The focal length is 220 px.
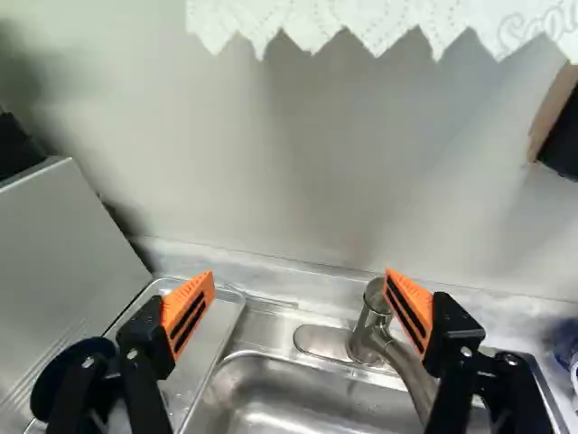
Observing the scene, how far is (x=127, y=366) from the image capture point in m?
0.097

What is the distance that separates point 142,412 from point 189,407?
13.78 inches

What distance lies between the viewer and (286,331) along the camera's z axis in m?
0.435

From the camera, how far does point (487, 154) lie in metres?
0.262

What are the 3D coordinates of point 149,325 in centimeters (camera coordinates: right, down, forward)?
(-7.5, 5.0, 10.9)

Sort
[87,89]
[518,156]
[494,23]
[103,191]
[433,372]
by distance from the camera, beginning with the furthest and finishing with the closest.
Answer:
[103,191]
[87,89]
[518,156]
[433,372]
[494,23]

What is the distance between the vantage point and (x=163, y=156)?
369 mm

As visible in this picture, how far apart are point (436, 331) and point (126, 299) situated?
550 mm

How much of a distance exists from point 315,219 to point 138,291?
16.55 inches

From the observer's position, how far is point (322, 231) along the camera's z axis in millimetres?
393

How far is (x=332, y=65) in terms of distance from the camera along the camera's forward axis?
24.2cm

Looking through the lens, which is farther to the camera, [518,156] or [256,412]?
[256,412]

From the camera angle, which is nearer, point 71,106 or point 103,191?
point 71,106

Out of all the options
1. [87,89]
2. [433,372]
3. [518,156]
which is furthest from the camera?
[87,89]

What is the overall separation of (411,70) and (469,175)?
15.4 centimetres

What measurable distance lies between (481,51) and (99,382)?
1.270ft

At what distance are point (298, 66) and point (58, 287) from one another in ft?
1.544

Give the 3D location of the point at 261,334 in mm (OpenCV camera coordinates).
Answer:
(-72, 216, 432)

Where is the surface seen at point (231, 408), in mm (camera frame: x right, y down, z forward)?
(-140, 387, 456)

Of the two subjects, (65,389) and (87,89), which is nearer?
(65,389)

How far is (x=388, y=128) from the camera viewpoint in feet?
0.881

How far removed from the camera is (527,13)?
6.7cm

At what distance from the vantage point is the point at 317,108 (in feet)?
0.895
